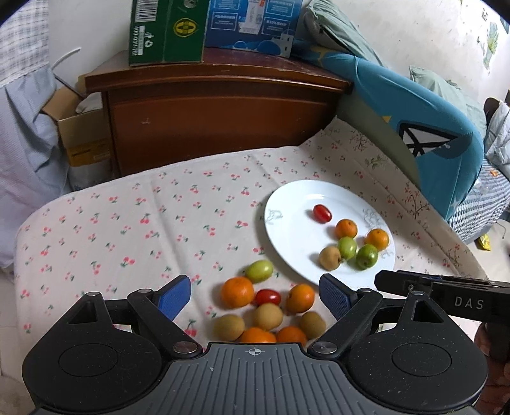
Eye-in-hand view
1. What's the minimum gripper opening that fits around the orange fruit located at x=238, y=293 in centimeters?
about 3.3 cm
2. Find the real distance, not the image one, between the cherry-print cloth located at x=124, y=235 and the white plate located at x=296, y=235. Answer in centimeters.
about 22.5 cm
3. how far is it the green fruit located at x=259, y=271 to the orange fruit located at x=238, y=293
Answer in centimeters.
about 3.9 cm
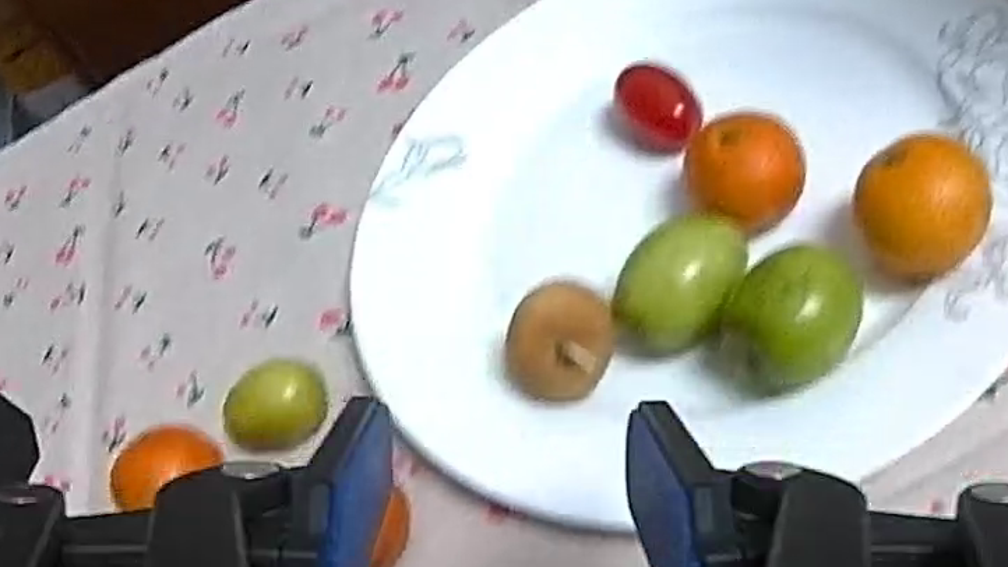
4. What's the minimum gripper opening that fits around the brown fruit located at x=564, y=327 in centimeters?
about 2.6 cm
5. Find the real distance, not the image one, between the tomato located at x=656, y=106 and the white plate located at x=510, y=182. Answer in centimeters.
about 5.3 cm
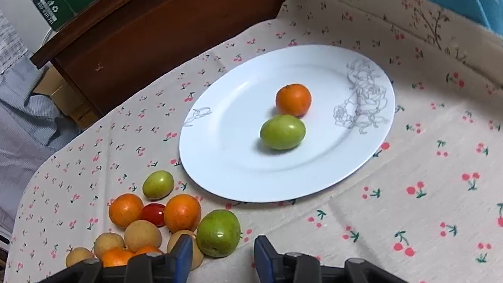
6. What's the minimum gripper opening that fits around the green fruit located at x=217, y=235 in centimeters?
about 2.9 cm
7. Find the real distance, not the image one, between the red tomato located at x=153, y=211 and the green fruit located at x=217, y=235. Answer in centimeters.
about 7.9 cm
